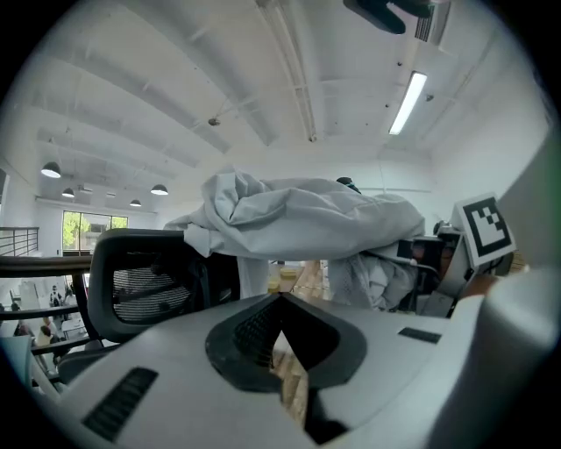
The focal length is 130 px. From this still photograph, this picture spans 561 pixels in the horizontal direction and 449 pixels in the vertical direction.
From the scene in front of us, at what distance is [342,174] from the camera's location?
8.725 feet

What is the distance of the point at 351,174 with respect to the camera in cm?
259.3

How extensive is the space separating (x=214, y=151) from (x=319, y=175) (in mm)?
3378

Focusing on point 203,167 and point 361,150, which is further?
point 203,167

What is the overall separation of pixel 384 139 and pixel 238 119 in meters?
3.308

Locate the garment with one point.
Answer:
(298, 220)

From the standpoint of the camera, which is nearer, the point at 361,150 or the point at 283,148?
the point at 361,150

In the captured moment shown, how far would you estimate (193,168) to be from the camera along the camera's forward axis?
4.338 metres

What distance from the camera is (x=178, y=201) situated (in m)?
4.678

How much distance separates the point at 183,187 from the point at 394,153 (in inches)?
270.81

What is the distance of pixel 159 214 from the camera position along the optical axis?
17.648ft

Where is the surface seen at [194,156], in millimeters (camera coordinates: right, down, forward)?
(-2955, -2403, 3788)

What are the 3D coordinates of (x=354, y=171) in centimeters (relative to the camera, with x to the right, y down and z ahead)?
(164.4, -120.2, 256.2)

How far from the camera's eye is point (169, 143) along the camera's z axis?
2848mm

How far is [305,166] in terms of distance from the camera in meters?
2.953

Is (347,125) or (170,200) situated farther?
(170,200)

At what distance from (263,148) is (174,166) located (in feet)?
11.435

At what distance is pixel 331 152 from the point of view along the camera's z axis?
2.723m
